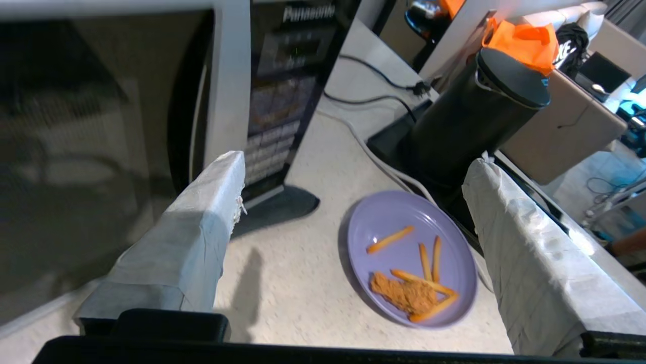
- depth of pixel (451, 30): 1252 mm.
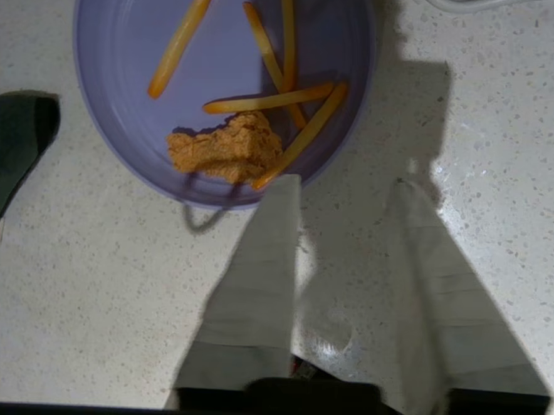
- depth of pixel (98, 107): 291 mm.
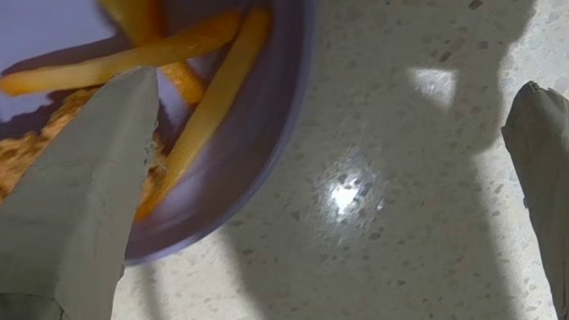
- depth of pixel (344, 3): 166 mm.
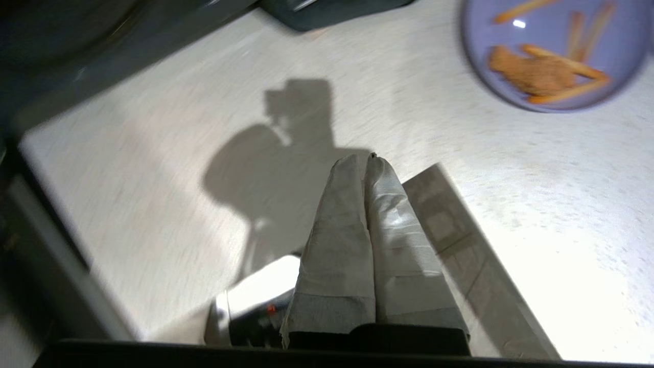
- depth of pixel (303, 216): 366 mm.
